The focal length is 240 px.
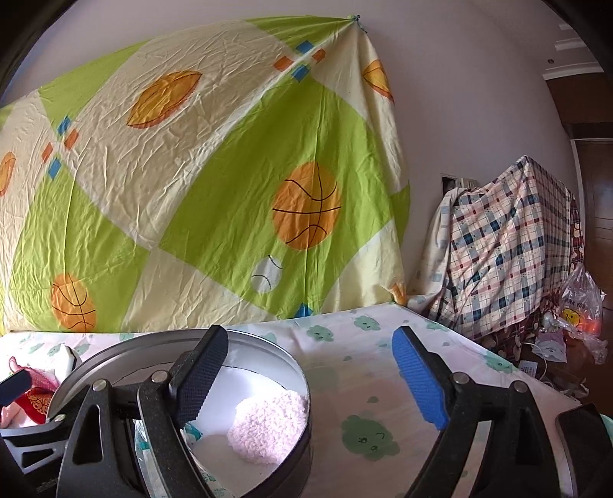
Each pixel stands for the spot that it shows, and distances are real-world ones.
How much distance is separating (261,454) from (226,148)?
43.2 centimetres

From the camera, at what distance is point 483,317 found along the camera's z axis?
0.435 metres

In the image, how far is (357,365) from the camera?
29.6 cm

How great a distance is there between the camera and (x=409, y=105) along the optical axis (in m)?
0.466

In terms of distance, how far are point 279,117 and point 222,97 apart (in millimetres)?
121

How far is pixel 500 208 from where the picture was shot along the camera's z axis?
0.428 metres

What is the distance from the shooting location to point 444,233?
485 mm

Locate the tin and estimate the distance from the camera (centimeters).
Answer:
(303,379), 19.7 centimeters

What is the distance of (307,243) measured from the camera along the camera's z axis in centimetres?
44.8

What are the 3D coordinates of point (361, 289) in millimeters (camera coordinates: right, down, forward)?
(111, 54, 493)

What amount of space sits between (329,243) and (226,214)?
0.204 m

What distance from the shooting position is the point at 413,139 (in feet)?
1.596

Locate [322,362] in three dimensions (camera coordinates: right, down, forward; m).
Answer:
(0.018, 0.139, 0.313)

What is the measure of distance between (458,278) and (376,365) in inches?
13.77

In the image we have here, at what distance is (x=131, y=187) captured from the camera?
316 millimetres

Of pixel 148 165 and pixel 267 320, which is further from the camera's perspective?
pixel 267 320

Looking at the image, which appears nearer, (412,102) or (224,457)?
(224,457)

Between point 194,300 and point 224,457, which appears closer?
point 224,457
